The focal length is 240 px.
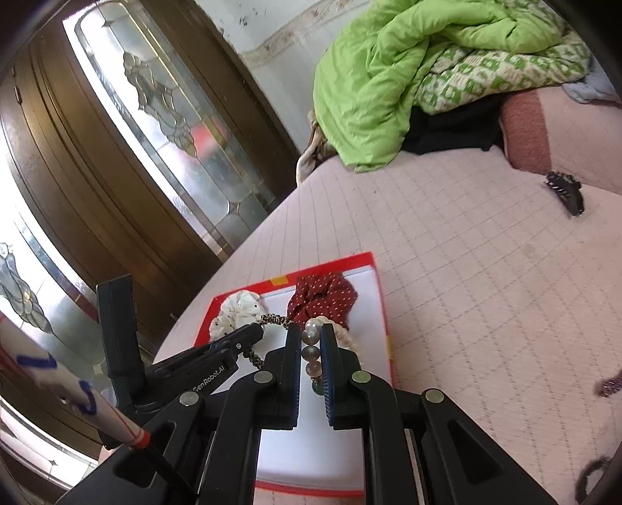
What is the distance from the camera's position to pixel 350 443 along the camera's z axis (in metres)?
0.165

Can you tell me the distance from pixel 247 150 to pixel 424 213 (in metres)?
0.793

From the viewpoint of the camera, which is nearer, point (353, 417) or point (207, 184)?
point (353, 417)

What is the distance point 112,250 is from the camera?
0.595m

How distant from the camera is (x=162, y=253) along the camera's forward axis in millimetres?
724

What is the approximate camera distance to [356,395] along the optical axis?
7.3 cm

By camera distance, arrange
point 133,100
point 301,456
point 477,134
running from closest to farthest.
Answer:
point 301,456 → point 477,134 → point 133,100

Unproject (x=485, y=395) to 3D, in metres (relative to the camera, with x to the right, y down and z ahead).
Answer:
(0.155, 0.110, 0.141)

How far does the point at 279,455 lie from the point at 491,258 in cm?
32.1

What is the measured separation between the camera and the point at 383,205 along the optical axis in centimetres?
40.1

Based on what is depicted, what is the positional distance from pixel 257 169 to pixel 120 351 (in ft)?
3.092

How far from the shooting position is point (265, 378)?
0.078m

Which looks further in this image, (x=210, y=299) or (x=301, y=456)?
(x=210, y=299)

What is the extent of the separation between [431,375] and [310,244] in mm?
299

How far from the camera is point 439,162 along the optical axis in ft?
1.307

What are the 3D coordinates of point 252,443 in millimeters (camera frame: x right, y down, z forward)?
(-15, 49, 52)

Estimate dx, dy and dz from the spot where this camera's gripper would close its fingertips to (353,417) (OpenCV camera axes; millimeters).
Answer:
(14, 12, -64)

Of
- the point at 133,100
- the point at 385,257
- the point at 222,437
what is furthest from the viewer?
the point at 133,100

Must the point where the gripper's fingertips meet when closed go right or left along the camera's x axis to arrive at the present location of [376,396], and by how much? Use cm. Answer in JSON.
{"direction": "right", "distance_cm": 2.1}

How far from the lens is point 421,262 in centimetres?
27.9

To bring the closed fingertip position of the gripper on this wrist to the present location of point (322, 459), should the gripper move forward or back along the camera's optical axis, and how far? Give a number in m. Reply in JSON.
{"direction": "forward", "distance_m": 0.033}

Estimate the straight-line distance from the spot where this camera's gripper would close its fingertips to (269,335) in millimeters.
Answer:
181

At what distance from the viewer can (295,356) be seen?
0.095 m

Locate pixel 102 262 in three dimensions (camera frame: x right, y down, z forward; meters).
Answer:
(-0.675, -0.020, 0.574)

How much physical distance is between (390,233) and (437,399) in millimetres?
309

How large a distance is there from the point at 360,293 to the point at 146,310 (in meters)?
0.776

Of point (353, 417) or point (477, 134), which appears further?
point (477, 134)
